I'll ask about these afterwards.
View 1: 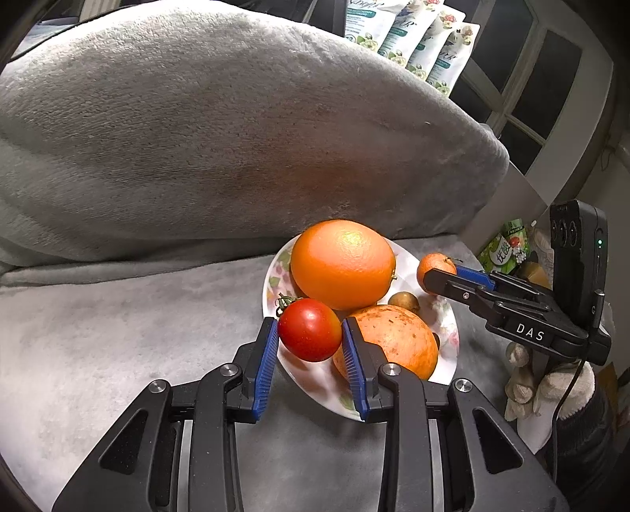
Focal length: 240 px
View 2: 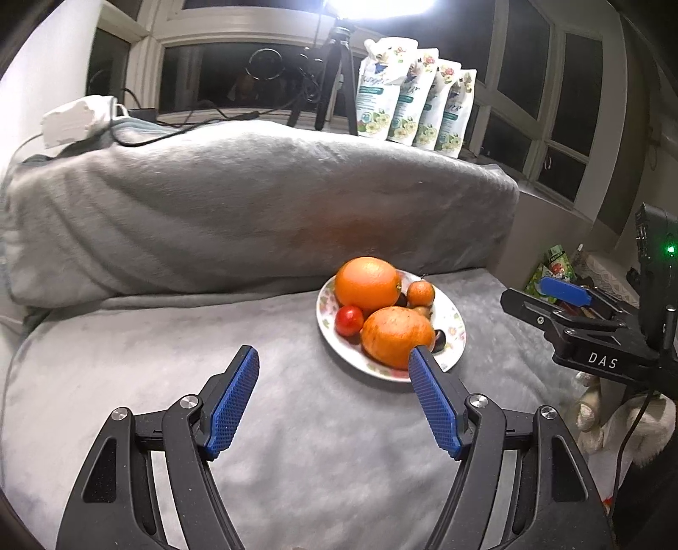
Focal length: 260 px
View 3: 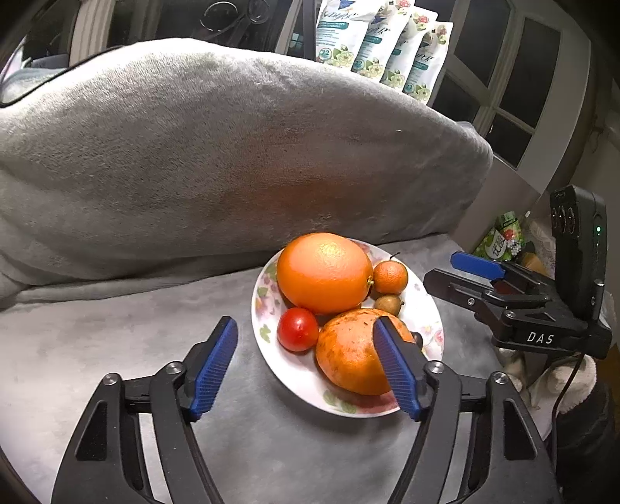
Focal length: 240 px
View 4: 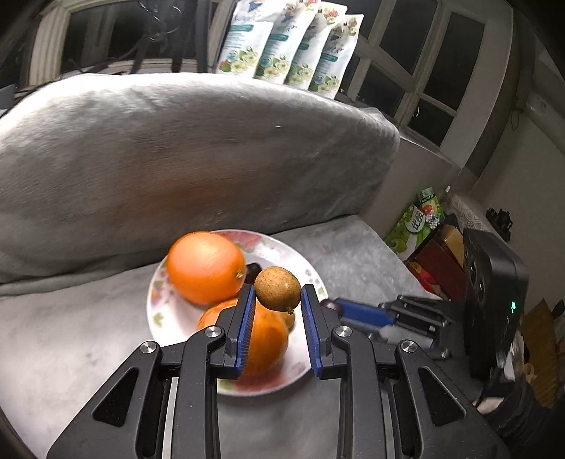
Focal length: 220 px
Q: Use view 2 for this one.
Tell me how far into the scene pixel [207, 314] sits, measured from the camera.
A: Maybe 28.0 centimeters.
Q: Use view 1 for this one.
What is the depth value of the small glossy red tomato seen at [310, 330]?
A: 10.8 centimeters.
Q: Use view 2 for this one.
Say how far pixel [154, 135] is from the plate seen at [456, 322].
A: Approximately 40.6 centimeters.
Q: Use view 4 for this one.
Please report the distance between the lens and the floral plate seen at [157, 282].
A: Maybe 18.0 centimeters.
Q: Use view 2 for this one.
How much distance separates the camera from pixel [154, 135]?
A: 18.7 centimeters, roughly.
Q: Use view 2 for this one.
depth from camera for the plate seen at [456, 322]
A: About 29.7 centimeters from the camera.
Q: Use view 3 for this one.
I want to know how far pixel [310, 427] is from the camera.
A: Looks like 14.5 centimeters.
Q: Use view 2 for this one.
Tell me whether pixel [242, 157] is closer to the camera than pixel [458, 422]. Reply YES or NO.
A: NO.
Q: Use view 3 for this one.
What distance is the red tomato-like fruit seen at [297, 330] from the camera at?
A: It's roughly 15.6 centimeters from the lens.
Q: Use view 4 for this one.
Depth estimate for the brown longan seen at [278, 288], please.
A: Somewhere near 11.2 centimeters.
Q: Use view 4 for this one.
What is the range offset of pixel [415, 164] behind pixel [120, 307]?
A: The gap is 28.4 centimeters.
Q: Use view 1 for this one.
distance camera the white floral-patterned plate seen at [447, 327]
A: The camera is 19.7 centimeters from the white floral-patterned plate seen at [447, 327].
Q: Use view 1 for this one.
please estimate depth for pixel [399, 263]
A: About 24.2 centimeters.
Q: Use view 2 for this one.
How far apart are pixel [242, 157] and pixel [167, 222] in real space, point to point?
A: It's about 9.9 centimeters.
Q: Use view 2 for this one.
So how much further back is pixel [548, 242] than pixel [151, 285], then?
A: About 31.9 centimeters further away.
